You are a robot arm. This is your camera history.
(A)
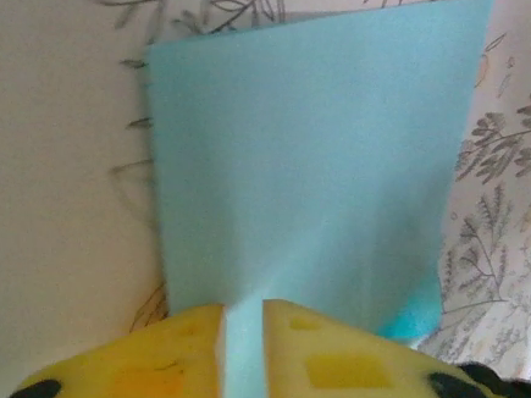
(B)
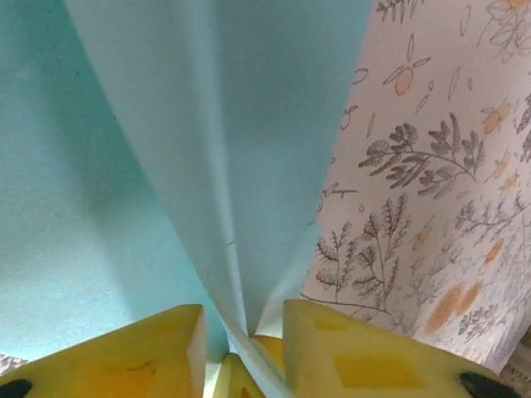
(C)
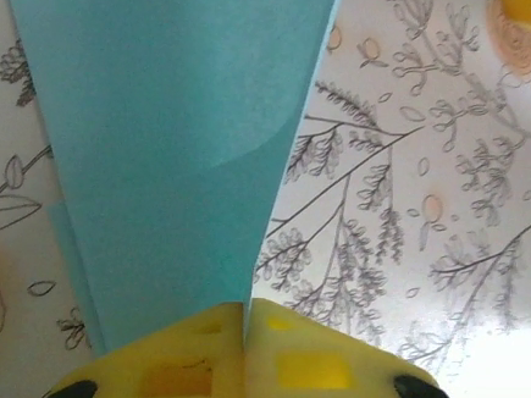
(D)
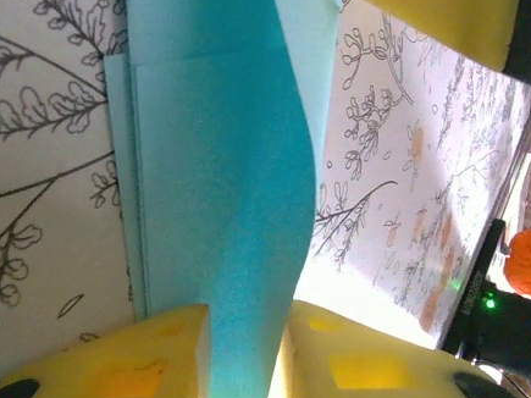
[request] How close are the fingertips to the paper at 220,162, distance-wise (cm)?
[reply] 3.3 cm.
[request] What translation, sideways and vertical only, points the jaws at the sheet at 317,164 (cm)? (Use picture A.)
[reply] 1.6 cm right, then 2.5 cm up.
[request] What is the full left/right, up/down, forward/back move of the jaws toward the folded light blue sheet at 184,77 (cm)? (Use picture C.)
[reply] 1.4 cm left, then 3.9 cm up, then 3.8 cm forward.
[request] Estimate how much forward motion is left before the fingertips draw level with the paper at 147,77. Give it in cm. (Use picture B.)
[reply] 2.3 cm.
